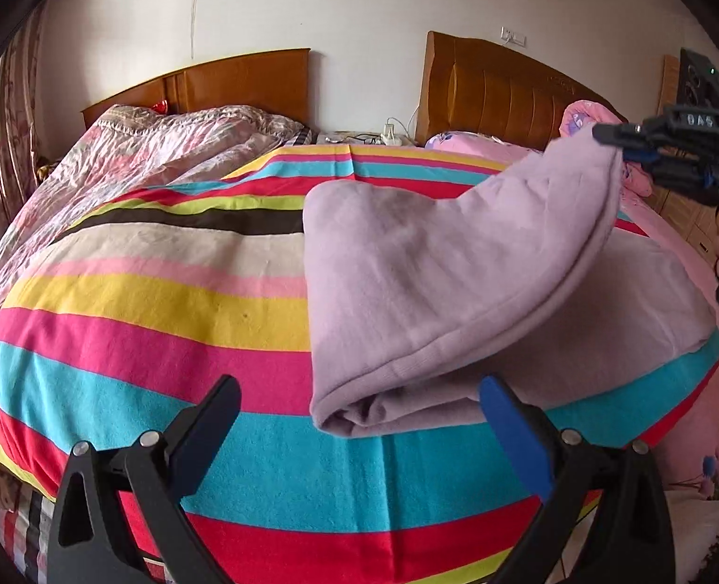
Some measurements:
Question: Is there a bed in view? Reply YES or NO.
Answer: YES

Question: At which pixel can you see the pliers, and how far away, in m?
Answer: This photo doesn't show any pliers.

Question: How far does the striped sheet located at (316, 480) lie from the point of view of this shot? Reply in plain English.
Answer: Close to 0.126 m.

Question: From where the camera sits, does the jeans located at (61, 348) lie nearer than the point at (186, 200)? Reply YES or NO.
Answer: This photo doesn't show any jeans.

